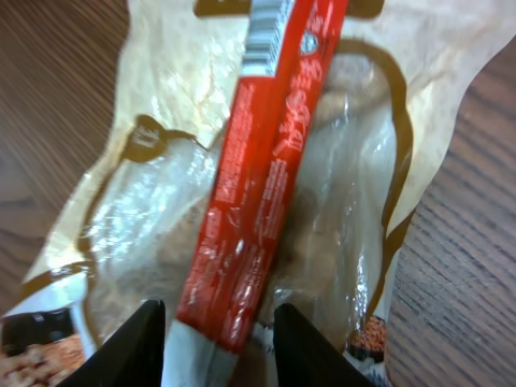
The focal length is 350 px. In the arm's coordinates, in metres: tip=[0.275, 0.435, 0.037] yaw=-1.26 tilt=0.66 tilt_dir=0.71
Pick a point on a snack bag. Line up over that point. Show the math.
Snack bag: at (417, 44)
Where the gripper would land: (229, 315)
Offset right in the image ≈ 0.060 m
Offset up in the image ≈ 0.086 m
Image right, in the arm's axes = (cos(yaw), sin(yaw)) = (cos(-1.26), sin(-1.26)) = (0.306, -0.952)
Image up, in the arm's axes = (-sin(yaw), cos(yaw)) = (0.952, 0.306)
Move = offset right × image right + offset up × image up = 0.060 × (0.306, -0.952) + 0.086 × (0.952, 0.306) = (0.100, -0.031) m
New position = tip + move = (0.275, 0.435) + (0.100, -0.031) = (0.375, 0.404) m
Length of the move = √(0.100² + (-0.031)²) = 0.105 m
Lined up to begin with (within 0.02 m)? 0.105 ≥ 0.02, so no
